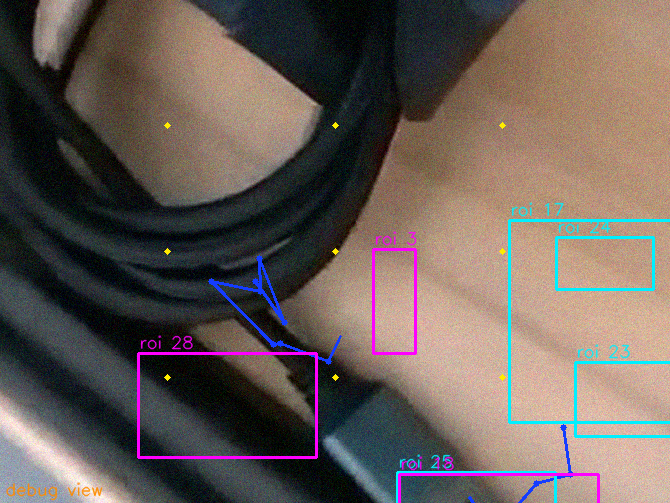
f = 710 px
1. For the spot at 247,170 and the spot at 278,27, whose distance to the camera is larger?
That's the spot at 247,170.
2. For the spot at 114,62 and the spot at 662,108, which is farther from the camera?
That's the spot at 114,62.
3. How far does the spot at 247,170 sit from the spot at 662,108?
roughly 2.7 inches
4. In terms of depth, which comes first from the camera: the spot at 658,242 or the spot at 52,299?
The spot at 658,242.
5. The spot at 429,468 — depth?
4.4 inches or so.
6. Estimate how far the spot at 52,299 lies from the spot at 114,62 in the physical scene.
Close to 1.7 inches.
